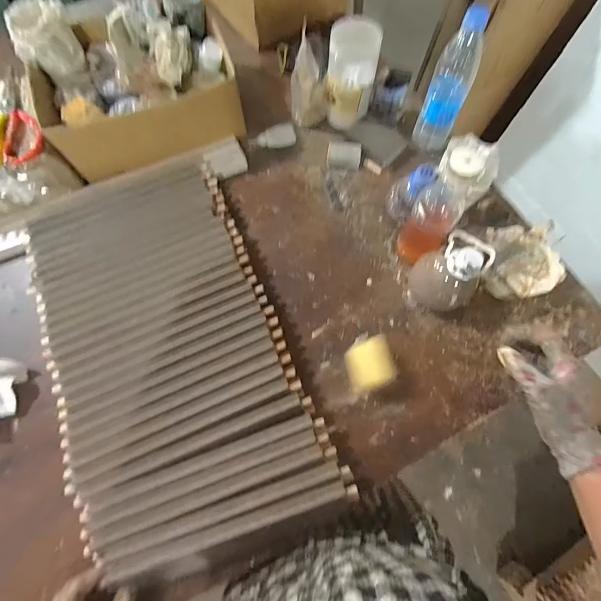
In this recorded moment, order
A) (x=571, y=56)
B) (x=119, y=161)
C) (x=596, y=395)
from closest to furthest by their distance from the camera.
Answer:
1. (x=119, y=161)
2. (x=571, y=56)
3. (x=596, y=395)

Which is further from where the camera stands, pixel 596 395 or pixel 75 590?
pixel 596 395

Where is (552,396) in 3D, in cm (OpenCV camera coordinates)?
(25.9, 9.8, 33.0)

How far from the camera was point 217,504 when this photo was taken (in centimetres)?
40.1

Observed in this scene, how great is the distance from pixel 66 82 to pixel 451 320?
0.763 meters

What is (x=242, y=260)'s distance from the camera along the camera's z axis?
515 millimetres

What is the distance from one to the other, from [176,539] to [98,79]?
0.730 meters

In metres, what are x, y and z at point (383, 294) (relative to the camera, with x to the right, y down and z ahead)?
(0.137, -0.011, 0.531)

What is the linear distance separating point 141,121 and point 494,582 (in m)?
1.549

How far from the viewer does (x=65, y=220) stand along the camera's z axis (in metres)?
0.519

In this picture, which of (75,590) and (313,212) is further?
(313,212)

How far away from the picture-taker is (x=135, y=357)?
460 millimetres

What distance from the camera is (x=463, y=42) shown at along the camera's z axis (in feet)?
1.510

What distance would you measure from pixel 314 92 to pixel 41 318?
582mm

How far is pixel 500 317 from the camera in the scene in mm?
514

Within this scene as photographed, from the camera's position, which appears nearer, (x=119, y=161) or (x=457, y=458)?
(x=119, y=161)

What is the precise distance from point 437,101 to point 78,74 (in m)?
0.623

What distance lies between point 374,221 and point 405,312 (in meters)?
0.172

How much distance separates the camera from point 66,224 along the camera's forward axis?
1.696 ft

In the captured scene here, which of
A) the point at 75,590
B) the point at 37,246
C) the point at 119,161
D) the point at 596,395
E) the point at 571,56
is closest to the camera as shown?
the point at 75,590

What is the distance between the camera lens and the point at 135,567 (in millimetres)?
383

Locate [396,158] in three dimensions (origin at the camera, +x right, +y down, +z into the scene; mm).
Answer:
(186, -273, 615)

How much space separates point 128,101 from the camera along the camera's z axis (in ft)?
1.817
